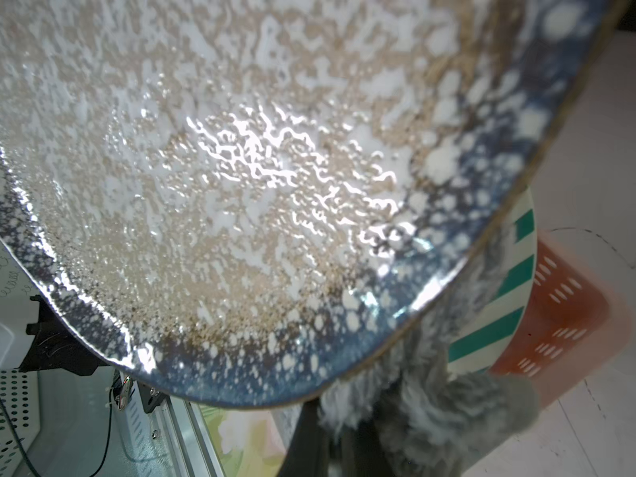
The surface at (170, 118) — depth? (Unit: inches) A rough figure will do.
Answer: 3 in
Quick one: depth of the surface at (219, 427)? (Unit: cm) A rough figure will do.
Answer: 34 cm
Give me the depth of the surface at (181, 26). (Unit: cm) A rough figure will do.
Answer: 8 cm
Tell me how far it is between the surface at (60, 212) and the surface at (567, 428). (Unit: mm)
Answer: 324 mm
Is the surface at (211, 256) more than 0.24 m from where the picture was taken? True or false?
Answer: False
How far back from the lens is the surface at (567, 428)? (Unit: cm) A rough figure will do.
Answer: 18 cm
